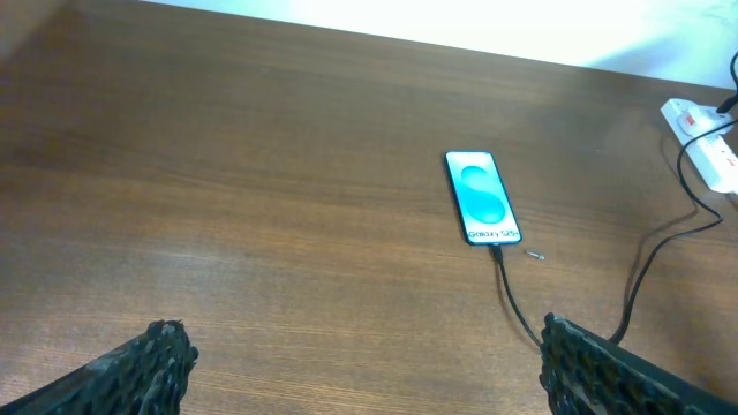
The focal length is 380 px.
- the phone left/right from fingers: right 15.3 centimetres
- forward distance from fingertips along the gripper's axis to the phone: 39.2 centimetres
